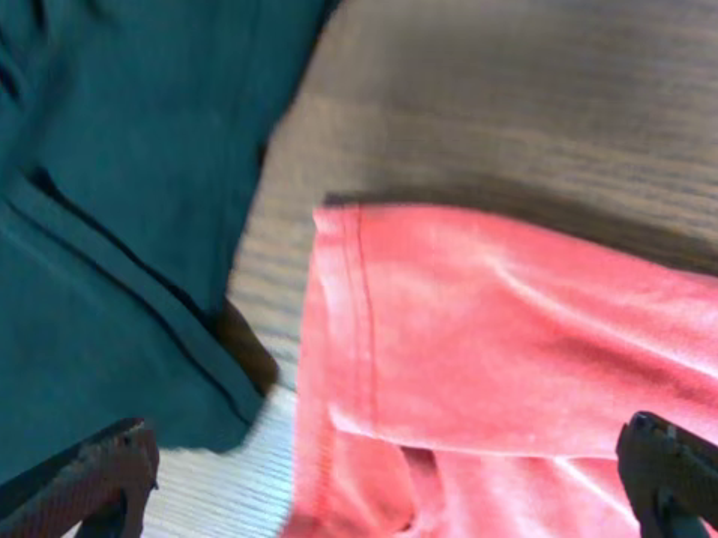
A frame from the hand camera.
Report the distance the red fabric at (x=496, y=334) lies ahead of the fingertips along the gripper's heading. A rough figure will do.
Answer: about 4 inches
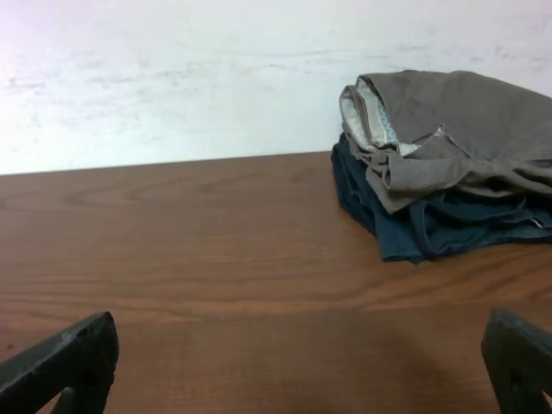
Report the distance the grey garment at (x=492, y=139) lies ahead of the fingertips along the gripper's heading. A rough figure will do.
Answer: about 13 inches
